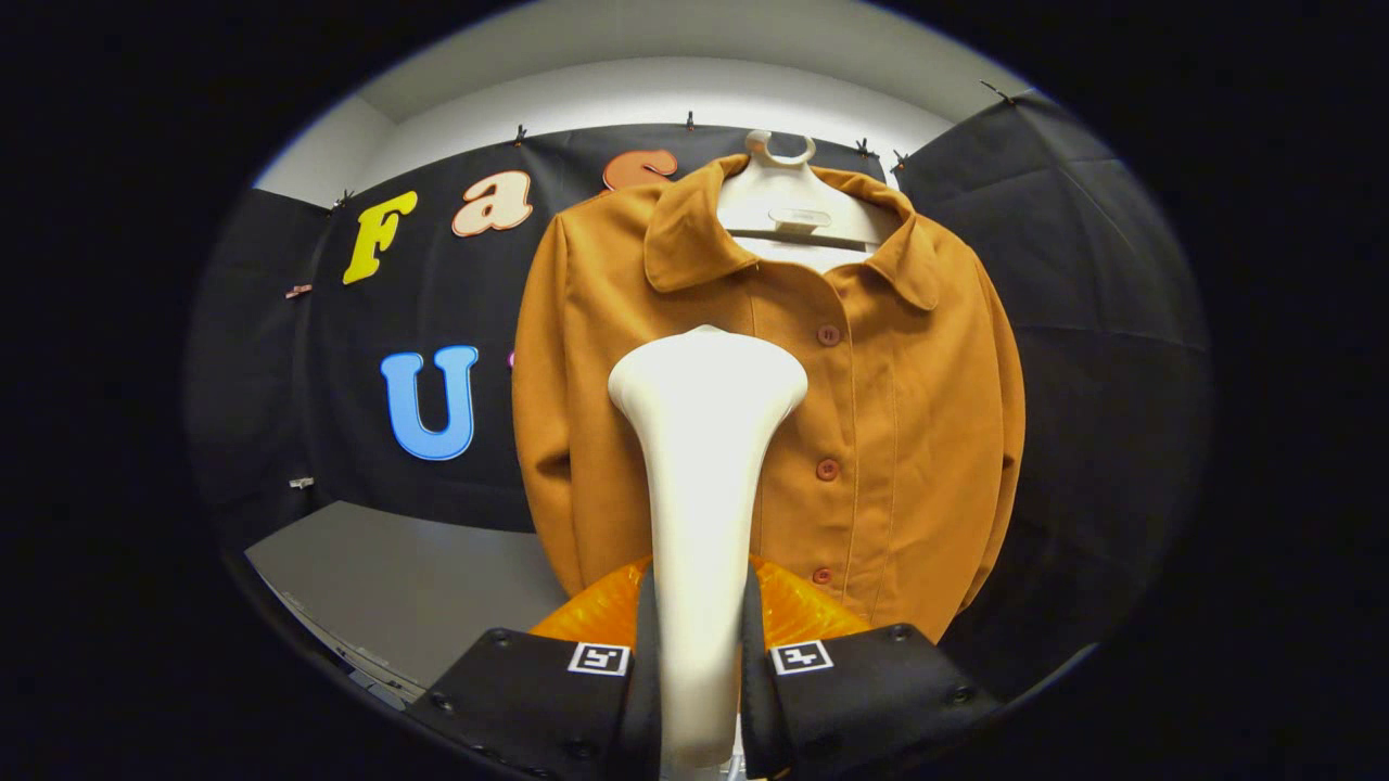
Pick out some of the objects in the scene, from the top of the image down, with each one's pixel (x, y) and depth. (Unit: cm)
1. white clothes hanger: [780, 200], 23.2 cm
2. blue letter U: [400, 371], 67.3 cm
3. brown button-up jacket: [890, 488], 22.3 cm

